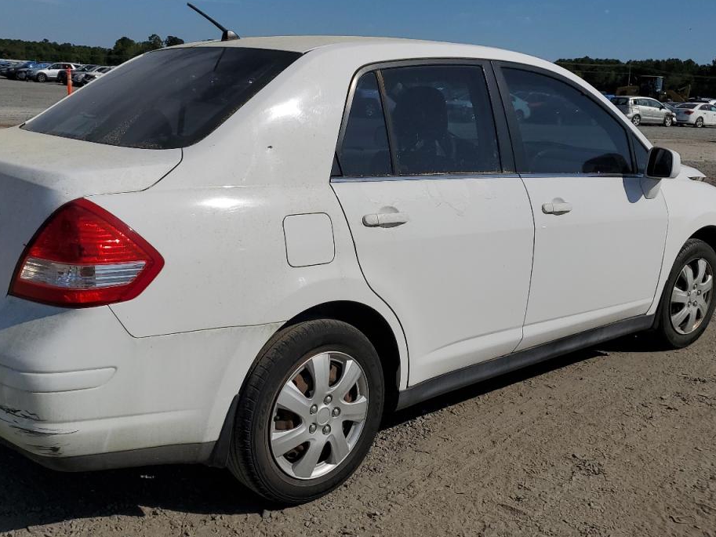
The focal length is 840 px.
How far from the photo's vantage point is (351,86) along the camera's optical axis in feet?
10.8

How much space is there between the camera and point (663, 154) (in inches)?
176

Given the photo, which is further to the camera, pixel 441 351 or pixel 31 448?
pixel 441 351

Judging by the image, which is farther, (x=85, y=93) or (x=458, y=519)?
(x=85, y=93)

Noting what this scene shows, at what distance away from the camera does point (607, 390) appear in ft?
14.9

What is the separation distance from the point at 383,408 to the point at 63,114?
1.87m

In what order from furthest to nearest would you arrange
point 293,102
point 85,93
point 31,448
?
point 85,93, point 293,102, point 31,448

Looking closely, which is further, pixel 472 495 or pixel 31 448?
pixel 472 495

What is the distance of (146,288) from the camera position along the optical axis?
8.45 feet

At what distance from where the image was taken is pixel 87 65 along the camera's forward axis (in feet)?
204

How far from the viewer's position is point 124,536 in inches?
115

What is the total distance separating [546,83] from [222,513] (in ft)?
8.41

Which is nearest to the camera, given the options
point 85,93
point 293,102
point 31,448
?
point 31,448

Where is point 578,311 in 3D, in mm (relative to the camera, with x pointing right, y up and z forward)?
(1095, -214, 4229)

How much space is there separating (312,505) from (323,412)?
0.39 metres

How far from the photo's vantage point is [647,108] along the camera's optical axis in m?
40.3

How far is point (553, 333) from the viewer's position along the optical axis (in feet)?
13.6

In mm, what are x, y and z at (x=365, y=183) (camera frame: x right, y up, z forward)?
(29, 325, 3202)

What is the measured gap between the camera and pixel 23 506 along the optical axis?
3.07 m

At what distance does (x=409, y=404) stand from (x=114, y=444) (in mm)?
1331

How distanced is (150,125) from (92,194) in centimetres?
65

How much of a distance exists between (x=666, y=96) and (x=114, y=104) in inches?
2778

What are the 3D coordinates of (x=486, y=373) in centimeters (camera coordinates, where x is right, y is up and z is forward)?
(59, -48, 387)
